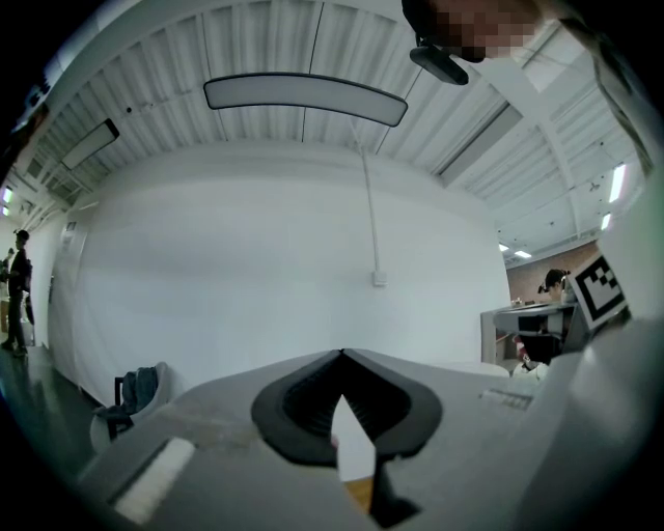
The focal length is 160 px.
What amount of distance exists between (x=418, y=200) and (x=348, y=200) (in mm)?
679

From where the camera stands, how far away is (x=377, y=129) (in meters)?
1.01

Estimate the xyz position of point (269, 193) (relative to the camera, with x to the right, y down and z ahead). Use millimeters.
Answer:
(-449, -500, 932)

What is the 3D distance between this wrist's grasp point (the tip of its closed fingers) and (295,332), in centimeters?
75.8

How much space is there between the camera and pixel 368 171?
1179 mm

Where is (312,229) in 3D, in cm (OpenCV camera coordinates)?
(-14.8, -23.9, 93.6)

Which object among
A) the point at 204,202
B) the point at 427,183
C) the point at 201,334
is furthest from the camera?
the point at 427,183

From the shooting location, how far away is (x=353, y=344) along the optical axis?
32.41 inches

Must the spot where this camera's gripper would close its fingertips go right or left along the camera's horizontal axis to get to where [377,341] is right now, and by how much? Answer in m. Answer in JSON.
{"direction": "right", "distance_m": 0.227}

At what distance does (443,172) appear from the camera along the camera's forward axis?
54.01 inches

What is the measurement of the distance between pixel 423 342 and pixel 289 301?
904 millimetres

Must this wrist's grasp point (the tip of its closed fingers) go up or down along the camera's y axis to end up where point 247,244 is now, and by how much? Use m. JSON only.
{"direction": "up", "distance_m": 0.195}

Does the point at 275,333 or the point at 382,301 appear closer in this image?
the point at 275,333

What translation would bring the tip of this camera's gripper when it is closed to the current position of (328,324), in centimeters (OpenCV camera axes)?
(-5.5, 24.9, 71.3)

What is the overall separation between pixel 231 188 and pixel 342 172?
2.695ft

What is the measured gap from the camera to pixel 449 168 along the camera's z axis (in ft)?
4.19

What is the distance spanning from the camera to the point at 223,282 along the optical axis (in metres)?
0.75

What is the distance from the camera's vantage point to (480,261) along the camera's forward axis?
1.27 metres

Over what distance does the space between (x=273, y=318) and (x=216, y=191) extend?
3.079ft

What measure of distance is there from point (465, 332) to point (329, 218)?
1.39 meters

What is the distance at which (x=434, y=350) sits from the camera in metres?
0.93

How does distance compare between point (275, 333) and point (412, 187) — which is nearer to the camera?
point (275, 333)

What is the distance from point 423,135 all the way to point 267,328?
1.86m

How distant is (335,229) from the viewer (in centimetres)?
97.0

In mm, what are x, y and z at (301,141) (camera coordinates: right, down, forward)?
(-308, -1104, 1121)

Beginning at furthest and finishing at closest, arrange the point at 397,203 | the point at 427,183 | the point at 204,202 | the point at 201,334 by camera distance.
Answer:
the point at 427,183 → the point at 397,203 → the point at 204,202 → the point at 201,334

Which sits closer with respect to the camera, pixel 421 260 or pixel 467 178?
pixel 421 260
